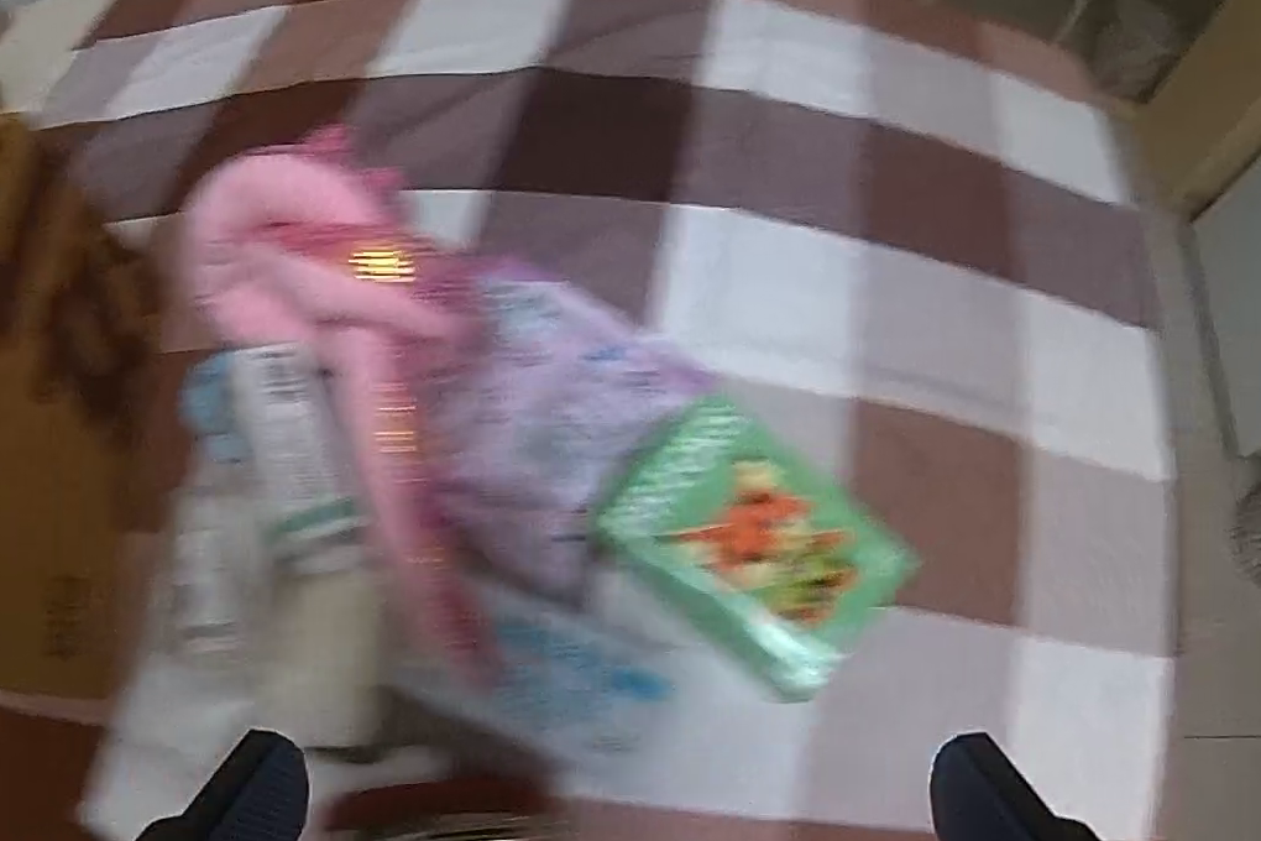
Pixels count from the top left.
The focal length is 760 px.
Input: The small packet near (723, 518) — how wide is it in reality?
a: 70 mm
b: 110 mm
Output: b: 110 mm
